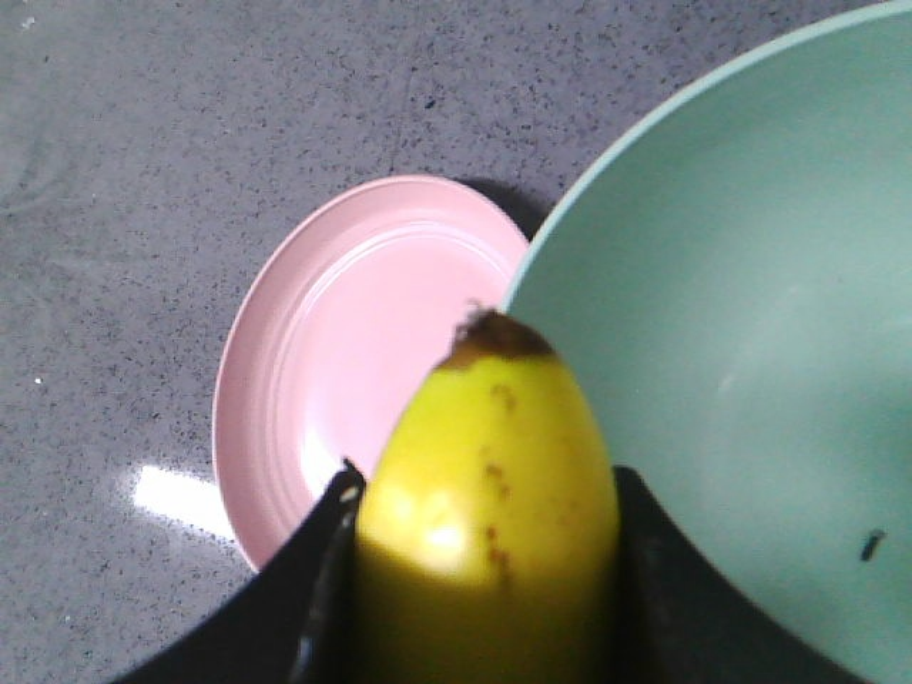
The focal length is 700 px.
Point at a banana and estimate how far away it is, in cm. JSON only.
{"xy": [489, 520], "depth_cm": 7.9}
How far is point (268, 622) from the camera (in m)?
0.073
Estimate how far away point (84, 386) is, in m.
0.475
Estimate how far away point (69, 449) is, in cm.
46.6
